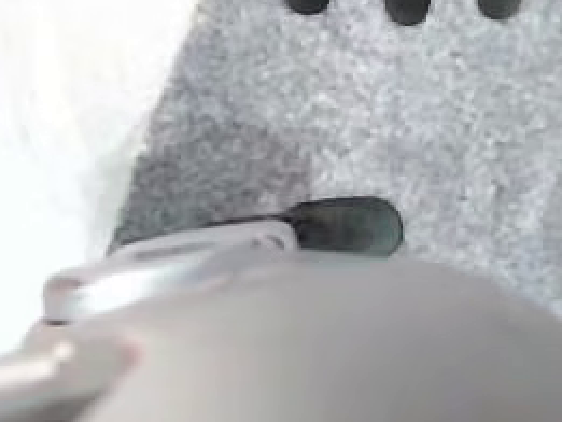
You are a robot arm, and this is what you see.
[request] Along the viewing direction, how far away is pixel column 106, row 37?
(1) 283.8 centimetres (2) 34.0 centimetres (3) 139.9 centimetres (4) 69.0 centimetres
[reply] 4
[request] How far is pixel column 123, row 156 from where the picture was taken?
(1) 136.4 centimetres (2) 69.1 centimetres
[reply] 2
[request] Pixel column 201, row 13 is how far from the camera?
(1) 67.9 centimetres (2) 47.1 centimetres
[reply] 1
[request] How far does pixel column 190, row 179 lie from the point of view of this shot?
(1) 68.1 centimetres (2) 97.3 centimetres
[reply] 1
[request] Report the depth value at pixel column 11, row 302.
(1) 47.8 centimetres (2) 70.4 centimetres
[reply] 2
